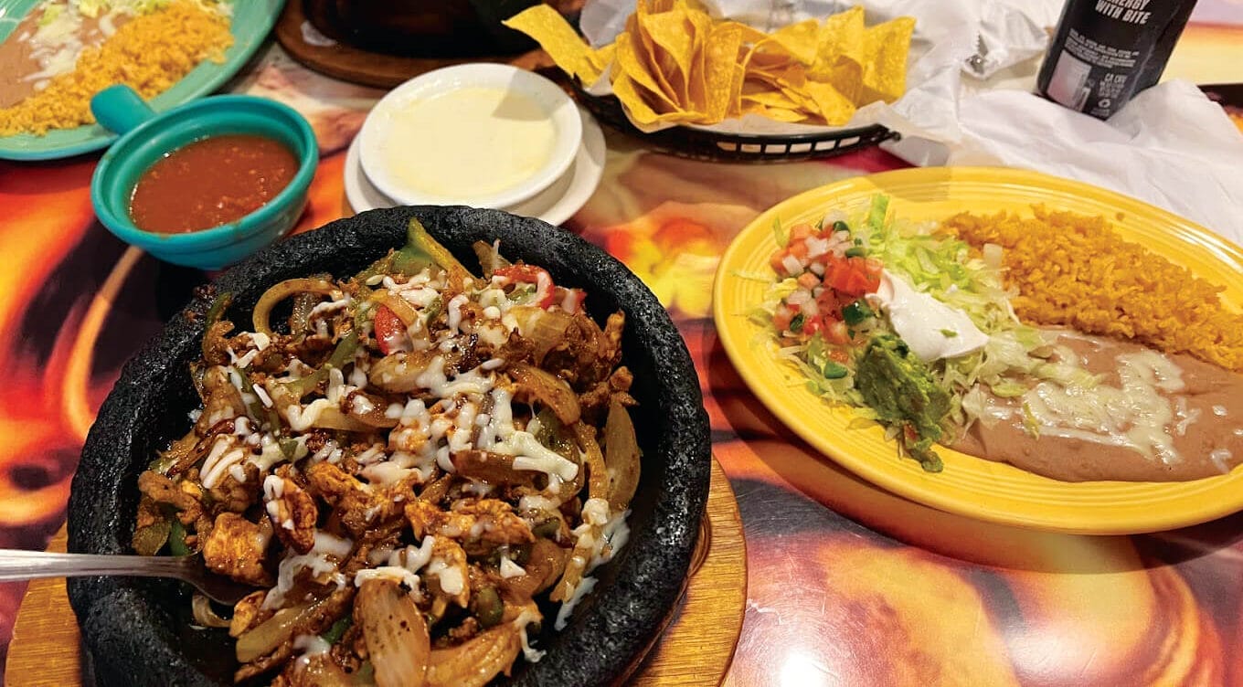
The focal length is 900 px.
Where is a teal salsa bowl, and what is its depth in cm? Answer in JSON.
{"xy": [180, 133], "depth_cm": 49.3}
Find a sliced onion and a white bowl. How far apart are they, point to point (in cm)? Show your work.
Sliced onion: pixel (621, 456), depth ≈ 31.9 cm
White bowl: pixel (534, 206), depth ≈ 47.5 cm
Offset across the image ≈ 12.3 cm
Depth offset = 47.5 - 31.9 = 15.6 cm
Straight-line distance = √(offset across the image² + depth offset²) = √(12.3² + 15.6²) = 19.9 cm
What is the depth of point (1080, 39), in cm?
51.1
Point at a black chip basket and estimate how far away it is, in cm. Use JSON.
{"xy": [736, 142], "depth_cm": 52.1}
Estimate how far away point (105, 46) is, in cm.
57.7
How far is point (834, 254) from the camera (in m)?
0.455
